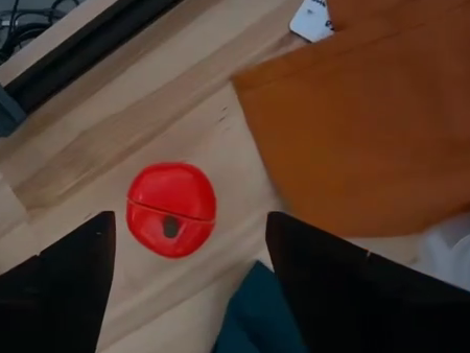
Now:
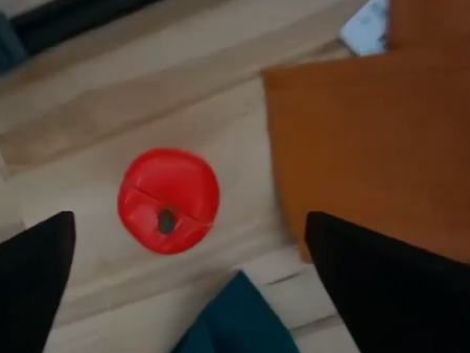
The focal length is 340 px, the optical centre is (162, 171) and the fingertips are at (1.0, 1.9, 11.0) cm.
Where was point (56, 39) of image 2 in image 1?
[47, 95]
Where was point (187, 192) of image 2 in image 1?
[184, 197]
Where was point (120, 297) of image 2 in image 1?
[155, 308]
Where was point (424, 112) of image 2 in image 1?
[384, 77]
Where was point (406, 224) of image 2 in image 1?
[396, 181]
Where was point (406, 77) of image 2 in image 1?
[359, 50]
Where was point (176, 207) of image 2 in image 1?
[177, 212]
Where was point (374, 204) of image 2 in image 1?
[362, 171]
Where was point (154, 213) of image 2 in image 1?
[159, 222]
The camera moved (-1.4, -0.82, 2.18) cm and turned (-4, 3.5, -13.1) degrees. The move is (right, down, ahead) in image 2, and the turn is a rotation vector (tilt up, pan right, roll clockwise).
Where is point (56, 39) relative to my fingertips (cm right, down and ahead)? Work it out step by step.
In image 1: (47, 95)
Lens distortion: small
Corrected for the turn = (47, 95) rotated by (4, -3.5, 13.1) degrees = (45, 40)
Parallax in x = 45 − 56 = -11 px
Pixels from centre = 45 − 162 = -117 px
Depth = (focal length × move right − pixels from centre × move ahead) / parallax = (340 × (-1.4) − (-117) × 2.18) / (-11) = (-476 − (-255.06)) / (-11) = -220.94 / (-11) = 20.1 cm
Right of the camera = (x − centre x) × depth / focal length = (56 − 162) × 20.1 / 340 = -6.3 cm
Down from the camera = (y − centre y) × depth / focal length = (39 − 171) × 20.1 / 340 = -7.8 cm
From the fingertips = (right, down, depth) − fingertips = (-6.3, -7.8, 20.1) − (1.0, 1.9, 11.0) = (-7.3, -9.7, 9.1) cm
Between the fingers? no
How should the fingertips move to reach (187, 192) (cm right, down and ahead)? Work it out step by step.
In image 1: (184, 197)
Lens distortion: small
Corrected for the turn = (184, 197) rotated by (4, -3.5, 13.1) degrees = (160, 175)
Parallax in x = 160 − 187 = -27 px
Pixels from centre = 160 − 162 = -2 px
Depth = (focal length × move right − pixels from centre × move ahead) / parallax = (340 × (-1.4) − (-2) × 2.18) / (-27) = (-476 − (-4.36)) / (-27) = -471.64 / (-27) = 17.5 cm
Right of the camera = (x − centre x) × depth / focal length = (187 − 162) × 17.5 / 340 = 1.3 cm
Down from the camera = (y − centre y) × depth / focal length = (192 − 171) × 17.5 / 340 = 1.1 cm
From the fingertips = (right, down, depth) − fingertips = (1.3, 1.1, 17.5) − (1.0, 1.9, 11.0) = (0.3, -0.8, 6.5) cm
Between the fingers? no
